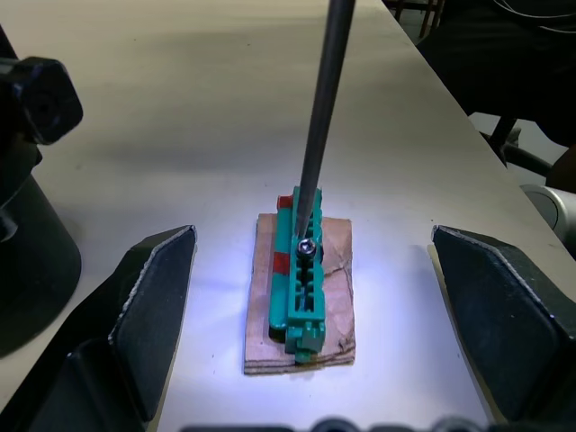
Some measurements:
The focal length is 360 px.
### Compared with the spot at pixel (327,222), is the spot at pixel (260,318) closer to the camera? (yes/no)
yes

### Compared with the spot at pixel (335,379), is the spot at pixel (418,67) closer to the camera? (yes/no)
no

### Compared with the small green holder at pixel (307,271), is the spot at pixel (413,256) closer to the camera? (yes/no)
no

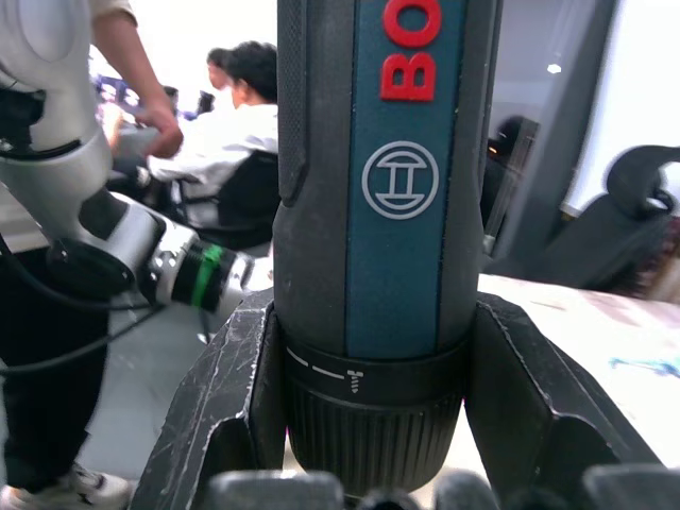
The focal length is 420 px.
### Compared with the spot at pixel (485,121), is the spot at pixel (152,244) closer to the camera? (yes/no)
no

